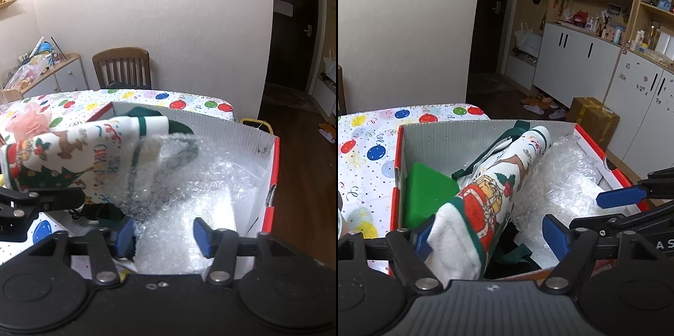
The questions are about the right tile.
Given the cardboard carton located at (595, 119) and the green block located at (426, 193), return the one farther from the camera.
The cardboard carton lies farther out.
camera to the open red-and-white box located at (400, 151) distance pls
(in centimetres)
Roughly 23.5 cm from the viewpoint.
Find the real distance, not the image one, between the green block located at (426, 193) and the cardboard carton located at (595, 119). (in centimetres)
Looks like 164.6 cm.
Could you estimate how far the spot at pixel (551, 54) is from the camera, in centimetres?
The depth is 216.2 cm.
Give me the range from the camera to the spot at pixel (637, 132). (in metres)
Estimated at 1.581 m.
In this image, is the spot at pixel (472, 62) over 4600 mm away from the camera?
no
